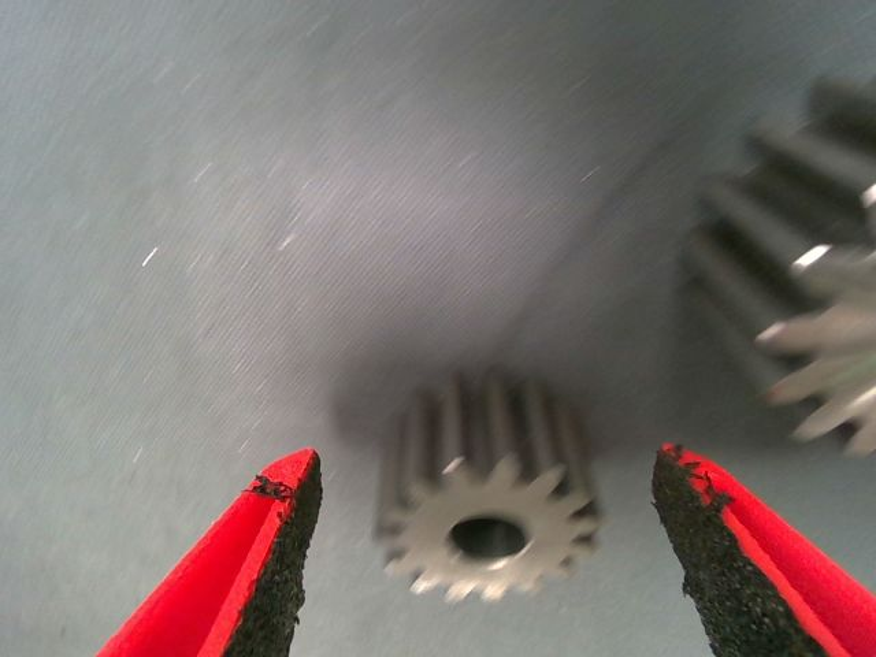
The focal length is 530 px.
Prompt: For a 6 cm opening, is the smaller gear at 490,512 narrow enough? Answer yes or no.
Response: yes

Prompt: From the camera's point of view, which is nearer: the smaller gear at 490,512 or the larger gear at 808,294?
Response: larger gear

Prompt: Checking: how far is the smaller gear at 490,512 from the larger gear at 808,294? Answer in cm. Roughly is fine. Digits only.
Response: 6

